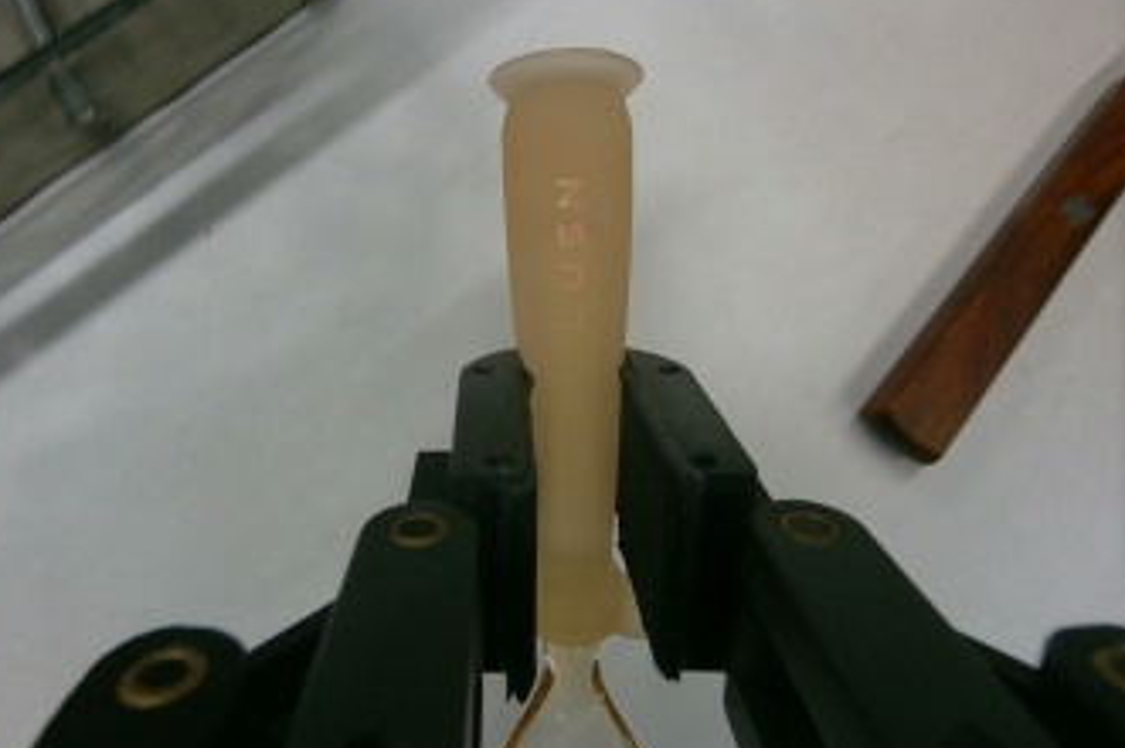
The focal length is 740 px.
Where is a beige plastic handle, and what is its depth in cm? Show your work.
Location: (562, 86)
Opposite edges: (555, 640), (566, 52)
Size in the image = √((566 - 555)² + (640 - 52)²) = 588 px
Actual size ≈ 6.6 cm
Depth = focal length × actual size / size in the image = 740 × 6.6 / 588 = 8.3 cm
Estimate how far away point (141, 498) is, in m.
0.137
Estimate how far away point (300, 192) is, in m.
0.148
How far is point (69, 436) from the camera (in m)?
0.138
